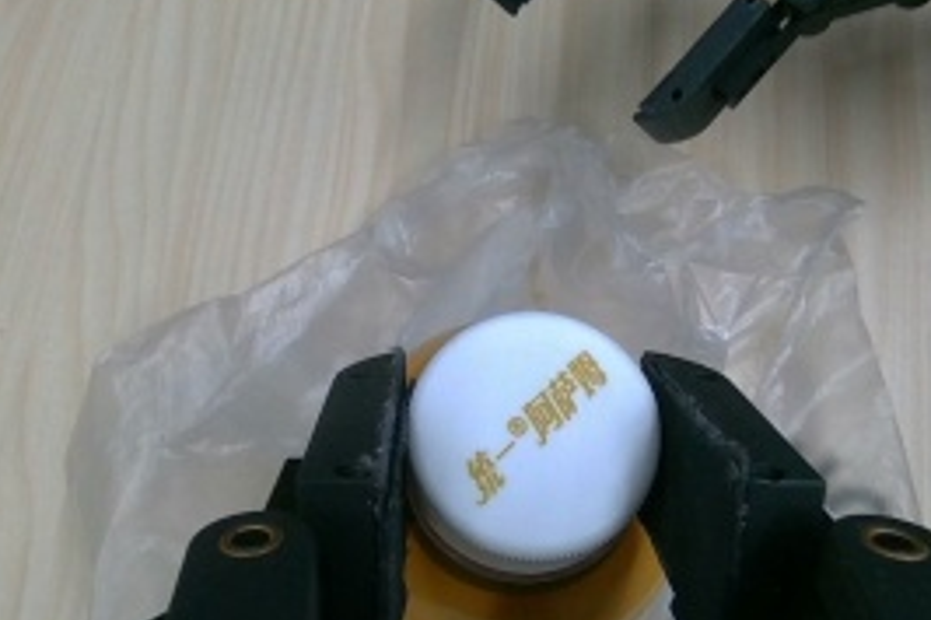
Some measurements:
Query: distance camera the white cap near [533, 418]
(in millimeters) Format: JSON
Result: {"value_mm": 88}
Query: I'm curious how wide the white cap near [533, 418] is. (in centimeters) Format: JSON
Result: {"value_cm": 2.9}
